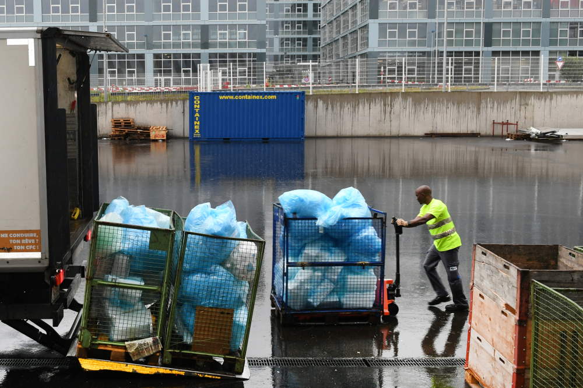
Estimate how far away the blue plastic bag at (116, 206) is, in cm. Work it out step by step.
Endpoints: (105, 214), (124, 197)
Physical size ≈ 23.6 cm
Size in pixels = √((124 - 105)² + (214 - 197)²) = 25 px
Focal length ≈ 660 px
Depth = focal length · physical size / size in pixels = 660 · 23.6 / 25 = 623.0 cm
